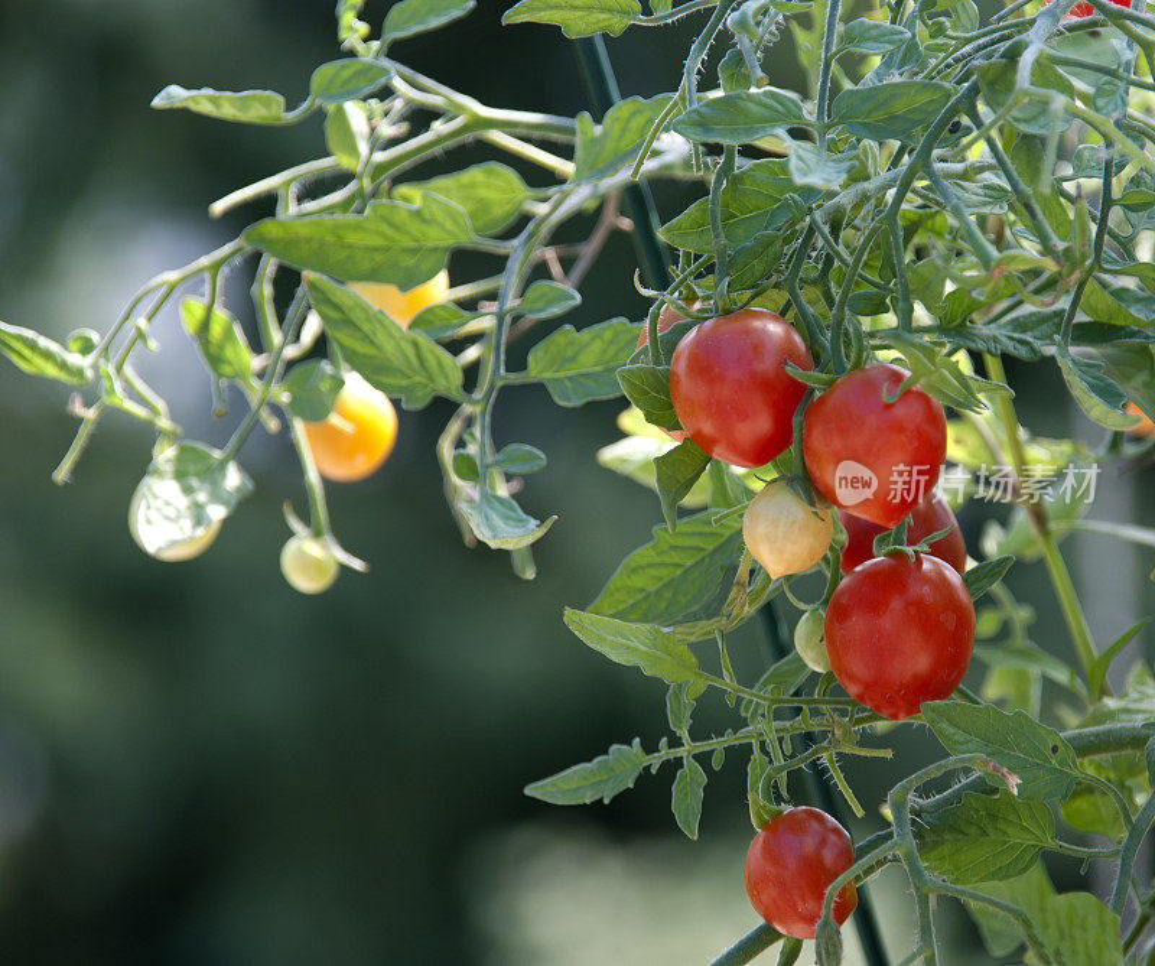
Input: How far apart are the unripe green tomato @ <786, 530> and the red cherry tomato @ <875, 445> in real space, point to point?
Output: 0.024m.
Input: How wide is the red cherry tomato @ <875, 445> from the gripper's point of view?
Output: 0.029m.
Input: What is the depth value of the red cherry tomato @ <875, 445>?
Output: 0.350m.
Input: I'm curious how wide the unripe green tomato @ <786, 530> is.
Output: 0.016m.
